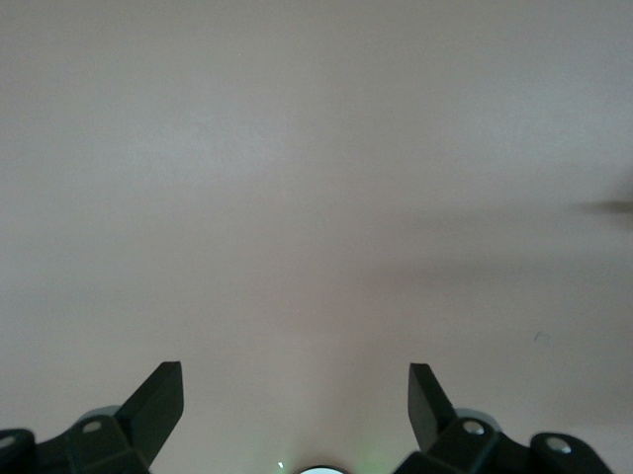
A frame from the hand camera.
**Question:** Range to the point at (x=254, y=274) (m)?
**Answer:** 0.638 metres.

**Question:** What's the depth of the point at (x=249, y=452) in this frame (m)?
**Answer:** 0.697 metres.

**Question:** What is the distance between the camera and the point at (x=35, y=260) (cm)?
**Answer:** 64.2 centimetres.

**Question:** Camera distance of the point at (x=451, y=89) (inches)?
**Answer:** 22.9 inches.

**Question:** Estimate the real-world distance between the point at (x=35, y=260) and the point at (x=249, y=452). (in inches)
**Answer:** 19.9 inches.

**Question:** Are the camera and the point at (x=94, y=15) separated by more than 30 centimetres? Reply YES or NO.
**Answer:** YES.

